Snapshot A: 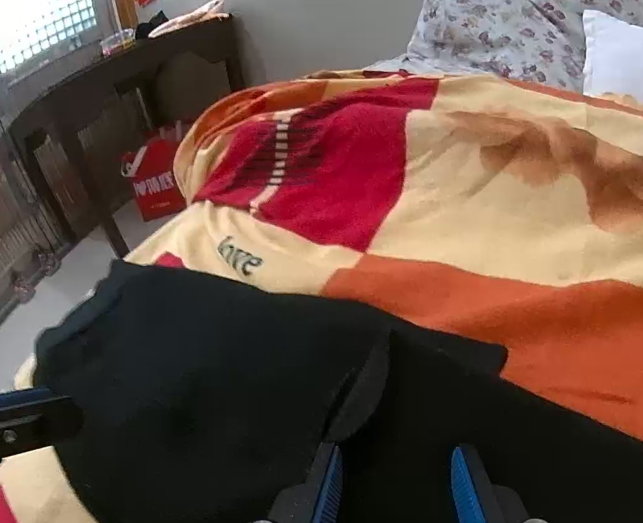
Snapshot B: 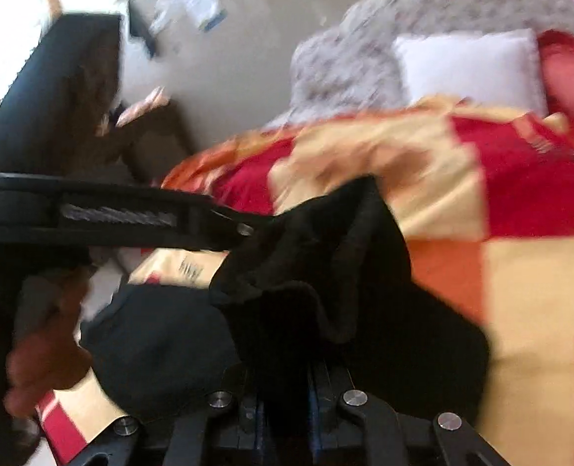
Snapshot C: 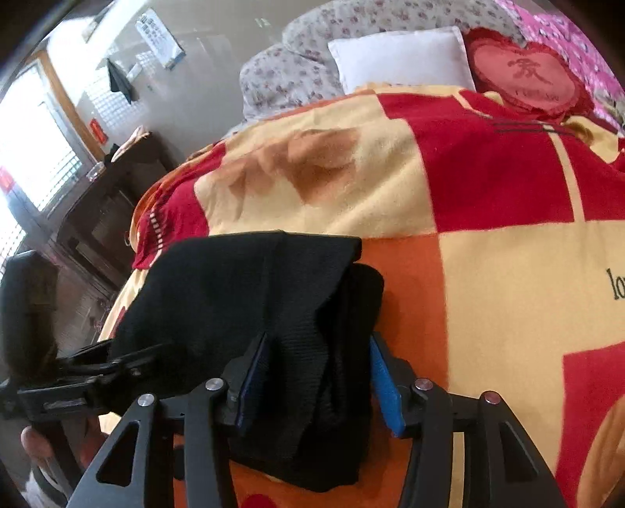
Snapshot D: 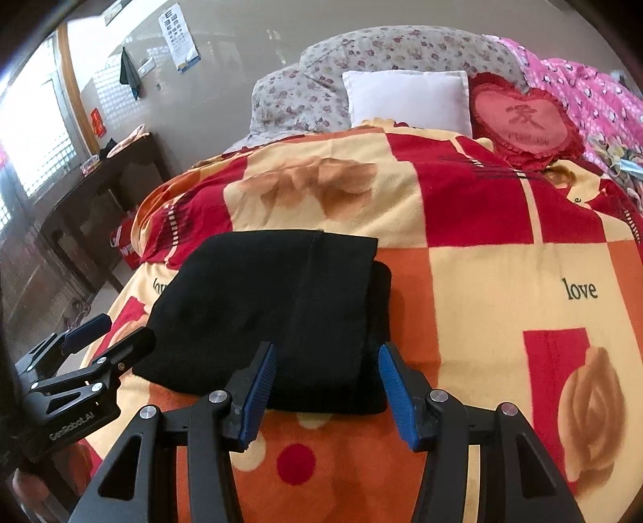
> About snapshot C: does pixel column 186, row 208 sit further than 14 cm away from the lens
Yes
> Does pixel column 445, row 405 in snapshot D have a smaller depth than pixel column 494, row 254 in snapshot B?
Yes
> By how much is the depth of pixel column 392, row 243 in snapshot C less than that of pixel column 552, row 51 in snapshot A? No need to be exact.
47 cm
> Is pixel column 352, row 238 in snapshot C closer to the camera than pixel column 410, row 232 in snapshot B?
Yes
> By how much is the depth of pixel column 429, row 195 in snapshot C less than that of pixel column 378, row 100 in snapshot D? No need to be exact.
41 cm
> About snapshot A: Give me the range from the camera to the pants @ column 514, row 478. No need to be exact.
Around 10 cm
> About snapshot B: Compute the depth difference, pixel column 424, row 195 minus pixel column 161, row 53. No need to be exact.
Around -123 cm
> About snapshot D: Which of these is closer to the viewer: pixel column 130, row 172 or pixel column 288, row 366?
Pixel column 288, row 366
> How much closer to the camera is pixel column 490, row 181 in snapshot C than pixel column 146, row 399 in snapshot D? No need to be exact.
6 cm
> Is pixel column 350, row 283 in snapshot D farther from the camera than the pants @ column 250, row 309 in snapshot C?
Yes
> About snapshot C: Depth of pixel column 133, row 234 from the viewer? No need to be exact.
Around 50 cm
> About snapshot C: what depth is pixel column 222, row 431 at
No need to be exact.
Around 6 cm
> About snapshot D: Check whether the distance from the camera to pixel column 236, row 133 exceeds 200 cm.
No
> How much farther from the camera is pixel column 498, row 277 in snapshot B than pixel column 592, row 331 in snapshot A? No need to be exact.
4 cm
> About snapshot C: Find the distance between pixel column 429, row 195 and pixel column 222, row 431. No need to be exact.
Around 18 cm
